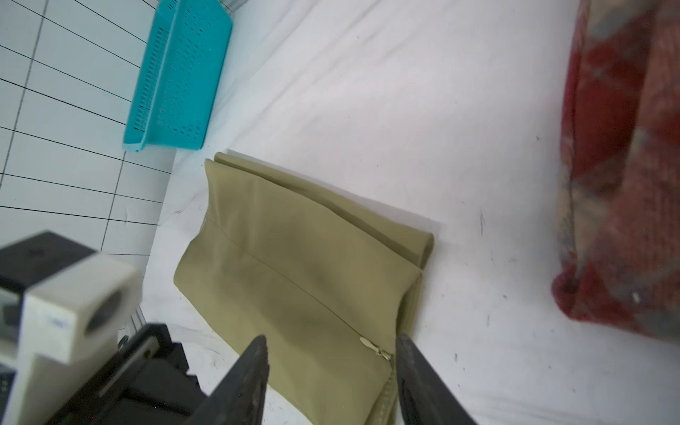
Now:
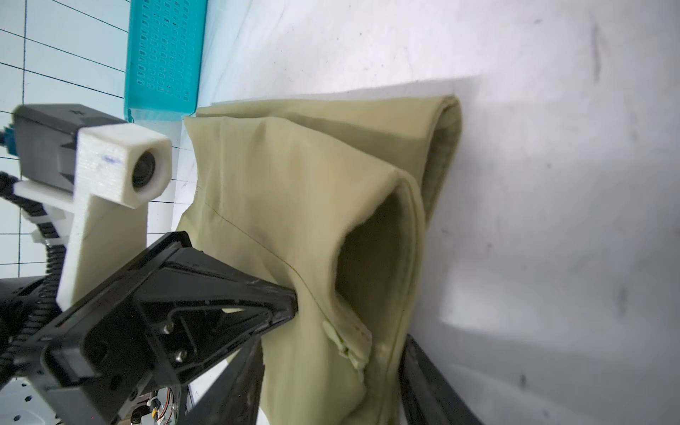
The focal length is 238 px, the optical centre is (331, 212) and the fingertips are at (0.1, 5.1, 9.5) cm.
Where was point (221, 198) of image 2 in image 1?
[251, 240]
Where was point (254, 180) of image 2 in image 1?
[294, 240]
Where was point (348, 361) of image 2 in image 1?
[382, 357]
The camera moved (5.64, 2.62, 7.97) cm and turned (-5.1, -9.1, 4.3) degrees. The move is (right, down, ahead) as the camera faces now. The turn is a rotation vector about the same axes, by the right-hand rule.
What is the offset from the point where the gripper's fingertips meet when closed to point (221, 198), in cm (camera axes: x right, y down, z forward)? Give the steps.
Same point in image 1: (251, 240)
Lens distortion: small
Without the rotation = (251, 240) rotated by (5.1, 9.1, -4.3) degrees = (293, 222)
Parallax in x = 293 - 221 = 72 px
Pixels from centre = 293 - 331 = -38 px
Depth = (focal length * move right - pixels from centre * move ahead) / parallax = (238 * 5.64 - (-38) * 7.97) / 72 = (1342.32 - (-302.86)) / 72 = 1645.18 / 72 = 22.8 cm
Right of the camera = (x - centre x) * depth / focal length = (221 - 331) * 22.8 / 238 = -10.5 cm
Down from the camera = (y - centre y) * depth / focal length = (198 - 212) * 22.8 / 238 = -1.3 cm
From the fingertips = (right, down, depth) - fingertips = (-10.5, -1.3, 22.8) - (0.1, 5.1, 9.5) = (-10.6, -6.4, 13.3) cm
Between the fingers? no
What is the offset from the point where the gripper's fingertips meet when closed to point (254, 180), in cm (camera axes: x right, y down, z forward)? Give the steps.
Same point in image 1: (294, 240)
Lens distortion: small
Without the rotation = (294, 240) rotated by (5.1, 9.1, -4.3) degrees = (334, 220)
Parallax in x = 334 - 254 = 80 px
Pixels from centre = 334 - 331 = 3 px
Depth = (focal length * move right - pixels from centre * move ahead) / parallax = (238 * 5.64 - 3 * 7.97) / 80 = (1342.32 - 23.91) / 80 = 1318.41 / 80 = 16.5 cm
Right of the camera = (x - centre x) * depth / focal length = (254 - 331) * 16.5 / 238 = -5.3 cm
Down from the camera = (y - centre y) * depth / focal length = (180 - 212) * 16.5 / 238 = -2.2 cm
From the fingertips = (right, down, depth) - fingertips = (-5.3, -2.2, 16.5) - (0.1, 5.1, 9.5) = (-5.4, -7.3, 7.0) cm
Between the fingers? no
